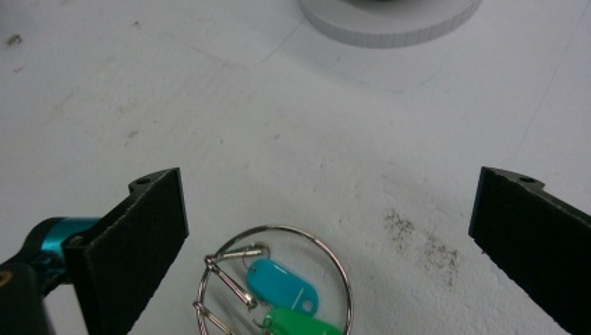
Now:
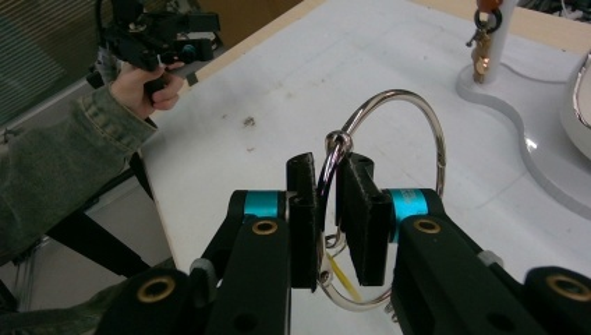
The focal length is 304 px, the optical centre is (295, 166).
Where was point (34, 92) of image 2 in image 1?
out of view
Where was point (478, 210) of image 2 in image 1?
[264, 62]
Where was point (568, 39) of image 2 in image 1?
out of view
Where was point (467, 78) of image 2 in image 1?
out of view
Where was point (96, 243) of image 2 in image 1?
out of view
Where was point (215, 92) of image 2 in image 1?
out of view
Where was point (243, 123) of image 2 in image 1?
[6, 43]
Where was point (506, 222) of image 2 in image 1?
[288, 66]
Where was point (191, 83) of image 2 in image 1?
out of view
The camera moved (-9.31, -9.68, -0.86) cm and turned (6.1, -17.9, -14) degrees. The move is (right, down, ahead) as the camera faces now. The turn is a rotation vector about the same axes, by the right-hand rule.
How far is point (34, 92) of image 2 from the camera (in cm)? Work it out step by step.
Same point in image 1: out of view, so can't triangulate
Depth by eye ≈ 232.2 cm
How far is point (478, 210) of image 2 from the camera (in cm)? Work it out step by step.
Same point in image 1: (264, 62)
Lens distortion: small
Without the rotation = (264, 62) rotated by (-6.1, 17.9, 14) degrees = (381, 102)
Disparity in y = 102 − 210 = -108 px
Pixels from centre = 102 − 166 = -64 px
Depth = (focal length × move down − pixels from centre × move ahead) / disparity = (304 × (-9.68) − (-64) × (-0.86)) / (-108) = (-2942.72 − 55.04) / (-108) = -2997.76 / (-108) = 27.8 cm
